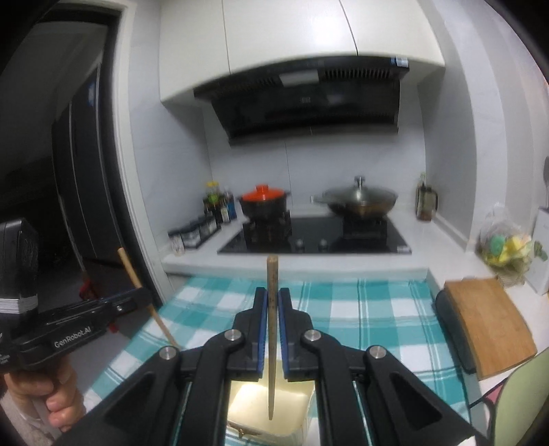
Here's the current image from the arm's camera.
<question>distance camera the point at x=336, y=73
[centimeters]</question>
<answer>That's 60.5 cm.</answer>
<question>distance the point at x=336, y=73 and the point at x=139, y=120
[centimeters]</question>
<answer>My estimate is 81.5 cm.</answer>
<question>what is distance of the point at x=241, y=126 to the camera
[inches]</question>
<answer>Roughly 37.1 in from the viewpoint.</answer>
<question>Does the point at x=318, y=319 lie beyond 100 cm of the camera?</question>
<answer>no</answer>
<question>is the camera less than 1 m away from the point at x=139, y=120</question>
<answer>yes</answer>
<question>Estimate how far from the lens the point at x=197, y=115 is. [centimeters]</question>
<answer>Roughly 103.1 cm.</answer>
